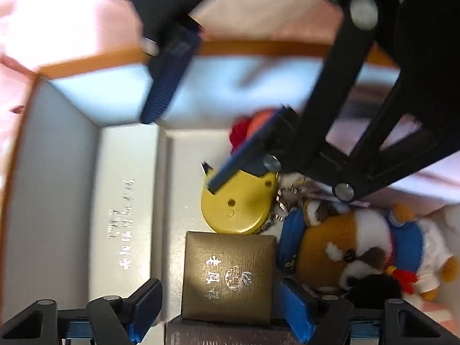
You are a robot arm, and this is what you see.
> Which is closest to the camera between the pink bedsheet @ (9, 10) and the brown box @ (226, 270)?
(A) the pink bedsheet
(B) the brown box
(B)
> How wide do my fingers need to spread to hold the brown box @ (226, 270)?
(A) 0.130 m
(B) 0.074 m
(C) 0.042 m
(C)
